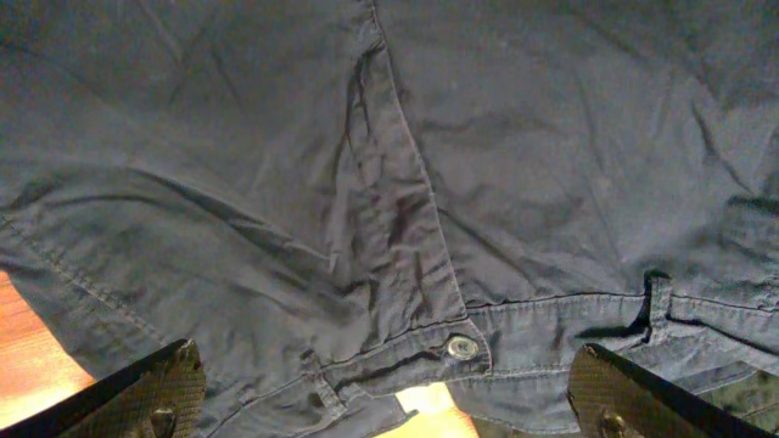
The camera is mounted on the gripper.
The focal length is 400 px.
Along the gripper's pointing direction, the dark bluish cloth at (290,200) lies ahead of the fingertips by 6.6in.
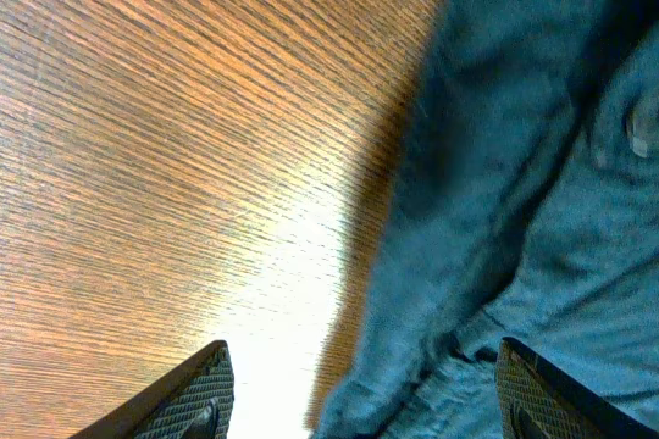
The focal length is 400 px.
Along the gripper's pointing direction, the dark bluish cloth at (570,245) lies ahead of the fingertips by 2.0in.
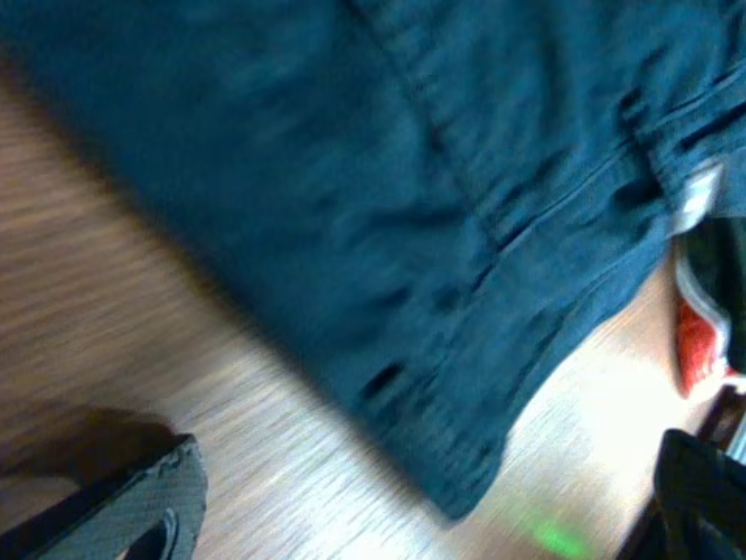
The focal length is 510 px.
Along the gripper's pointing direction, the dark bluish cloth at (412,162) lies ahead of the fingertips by 2.2in.
